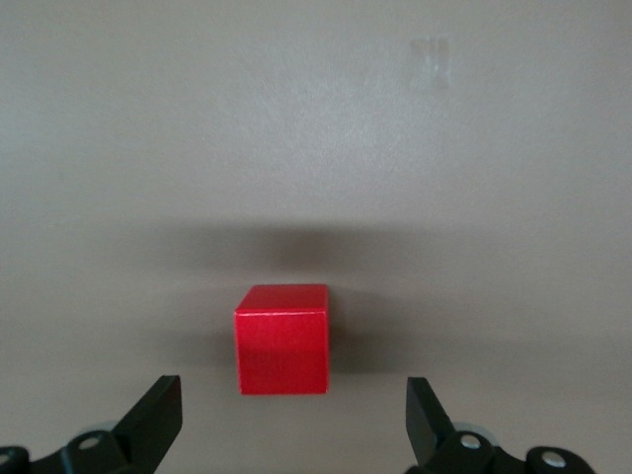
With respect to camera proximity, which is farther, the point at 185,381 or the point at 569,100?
the point at 185,381

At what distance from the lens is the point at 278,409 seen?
0.256 m

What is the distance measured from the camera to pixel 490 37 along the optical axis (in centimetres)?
22.1

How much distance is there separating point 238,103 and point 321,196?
0.243 ft

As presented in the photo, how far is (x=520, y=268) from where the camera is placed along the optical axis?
0.241 metres

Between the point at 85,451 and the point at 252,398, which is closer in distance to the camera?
the point at 85,451

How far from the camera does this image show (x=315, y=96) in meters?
0.227

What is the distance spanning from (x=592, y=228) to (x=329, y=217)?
0.538ft

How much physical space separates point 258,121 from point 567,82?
18.5 centimetres

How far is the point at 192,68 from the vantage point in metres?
0.225

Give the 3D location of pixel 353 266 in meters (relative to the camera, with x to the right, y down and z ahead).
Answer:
(0.021, 0.016, 0.242)

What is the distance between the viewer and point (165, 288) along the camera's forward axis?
0.803 feet

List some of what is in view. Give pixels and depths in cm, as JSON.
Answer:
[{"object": "red block", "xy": [281, 339], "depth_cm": 19.9}]

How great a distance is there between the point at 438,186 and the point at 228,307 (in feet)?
0.501

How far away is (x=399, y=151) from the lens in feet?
0.758

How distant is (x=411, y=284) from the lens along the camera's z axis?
243mm

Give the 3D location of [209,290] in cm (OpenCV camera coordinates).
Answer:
(-7.0, 3.2, 24.5)

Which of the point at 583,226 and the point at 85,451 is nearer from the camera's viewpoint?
the point at 85,451
